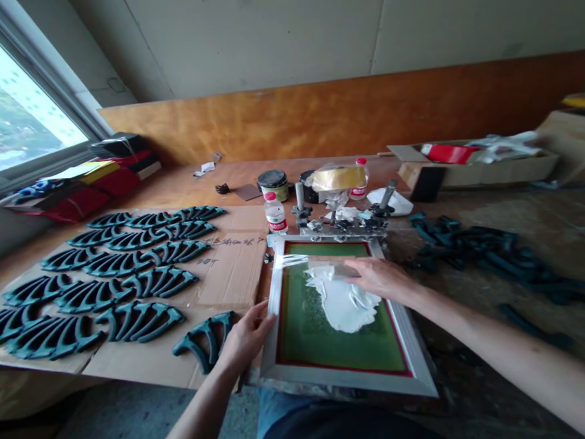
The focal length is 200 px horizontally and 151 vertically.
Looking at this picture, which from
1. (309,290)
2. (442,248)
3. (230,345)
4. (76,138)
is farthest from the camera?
(76,138)

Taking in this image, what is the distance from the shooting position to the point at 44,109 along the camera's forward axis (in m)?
1.064

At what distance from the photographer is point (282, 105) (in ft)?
3.212

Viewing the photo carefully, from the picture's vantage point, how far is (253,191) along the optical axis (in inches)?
39.19

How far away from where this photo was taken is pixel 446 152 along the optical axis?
793 millimetres

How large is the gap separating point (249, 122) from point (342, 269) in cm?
112.4

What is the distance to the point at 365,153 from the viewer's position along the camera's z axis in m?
1.284

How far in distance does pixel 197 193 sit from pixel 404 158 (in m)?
0.974

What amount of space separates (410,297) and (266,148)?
1.220 m

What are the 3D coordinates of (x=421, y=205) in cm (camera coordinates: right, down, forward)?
(49.8, -7.8, 84.0)

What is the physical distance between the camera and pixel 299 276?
49.5cm

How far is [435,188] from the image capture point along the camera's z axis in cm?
81.1

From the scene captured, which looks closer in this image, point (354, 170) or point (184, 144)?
point (354, 170)

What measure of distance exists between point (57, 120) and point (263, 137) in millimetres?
1363

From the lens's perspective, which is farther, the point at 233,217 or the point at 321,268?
the point at 233,217

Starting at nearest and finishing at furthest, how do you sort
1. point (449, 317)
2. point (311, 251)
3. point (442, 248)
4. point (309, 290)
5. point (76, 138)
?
point (449, 317) → point (309, 290) → point (311, 251) → point (442, 248) → point (76, 138)

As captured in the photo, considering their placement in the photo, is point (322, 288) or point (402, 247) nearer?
point (322, 288)

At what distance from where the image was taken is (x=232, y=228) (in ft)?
2.564

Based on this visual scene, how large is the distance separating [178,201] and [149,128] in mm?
703

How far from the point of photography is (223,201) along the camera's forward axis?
94.3cm

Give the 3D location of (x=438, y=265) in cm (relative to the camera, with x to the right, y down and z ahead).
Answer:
(38.9, 16.1, 60.2)

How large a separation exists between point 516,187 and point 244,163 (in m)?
1.340

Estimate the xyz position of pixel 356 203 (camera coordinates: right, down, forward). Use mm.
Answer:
(265, -96, 891)
